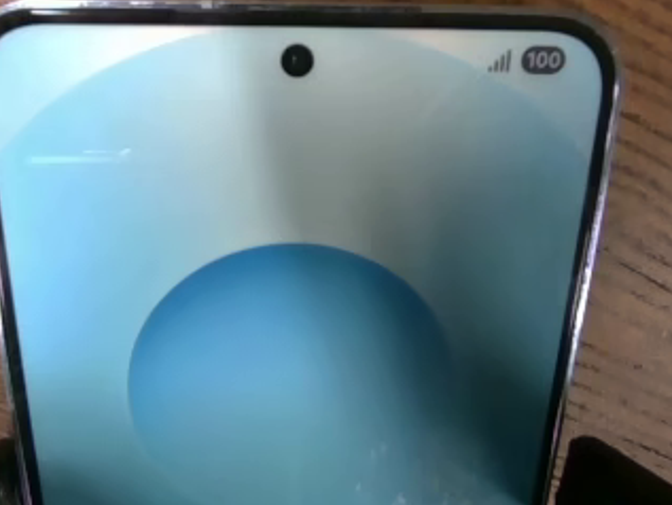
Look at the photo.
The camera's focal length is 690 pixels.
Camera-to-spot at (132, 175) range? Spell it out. seven centimetres
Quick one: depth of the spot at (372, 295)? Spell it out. eight centimetres
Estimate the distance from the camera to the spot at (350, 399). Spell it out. eight centimetres
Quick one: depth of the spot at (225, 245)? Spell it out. eight centimetres
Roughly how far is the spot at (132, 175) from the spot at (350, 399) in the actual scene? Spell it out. four centimetres
